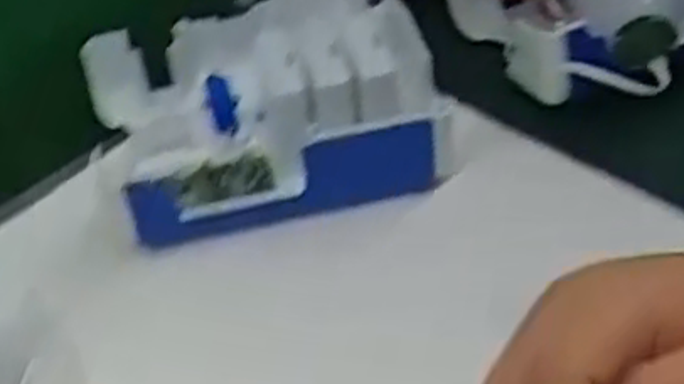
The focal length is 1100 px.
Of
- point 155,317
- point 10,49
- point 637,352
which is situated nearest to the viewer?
point 637,352

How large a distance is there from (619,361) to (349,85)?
305 mm

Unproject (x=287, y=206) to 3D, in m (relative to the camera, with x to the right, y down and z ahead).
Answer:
(-0.028, 0.007, 0.570)

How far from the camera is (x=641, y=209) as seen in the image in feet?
1.91

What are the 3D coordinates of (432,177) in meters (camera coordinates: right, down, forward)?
(0.048, -0.008, 0.583)

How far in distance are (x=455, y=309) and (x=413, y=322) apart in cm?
2.4

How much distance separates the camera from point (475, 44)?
2.212 feet

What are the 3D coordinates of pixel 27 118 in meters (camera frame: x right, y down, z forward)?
(-0.289, -0.067, 1.013)

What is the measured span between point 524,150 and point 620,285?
0.30m

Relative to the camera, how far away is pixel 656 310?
0.952ft

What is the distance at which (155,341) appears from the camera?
0.52m

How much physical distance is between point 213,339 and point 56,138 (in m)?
0.56

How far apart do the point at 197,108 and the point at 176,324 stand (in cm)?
15.0

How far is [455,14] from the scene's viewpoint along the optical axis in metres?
0.68

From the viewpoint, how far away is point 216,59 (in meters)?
0.65

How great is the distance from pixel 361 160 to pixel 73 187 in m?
0.16

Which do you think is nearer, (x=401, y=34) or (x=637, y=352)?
(x=637, y=352)

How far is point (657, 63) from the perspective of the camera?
23.20 inches

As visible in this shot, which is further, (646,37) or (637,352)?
(646,37)

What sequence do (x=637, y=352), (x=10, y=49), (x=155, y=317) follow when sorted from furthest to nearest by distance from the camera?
1. (x=10, y=49)
2. (x=155, y=317)
3. (x=637, y=352)

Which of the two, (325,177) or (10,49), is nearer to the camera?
(325,177)

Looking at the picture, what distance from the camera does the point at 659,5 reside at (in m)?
0.57

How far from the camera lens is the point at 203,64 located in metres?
0.65
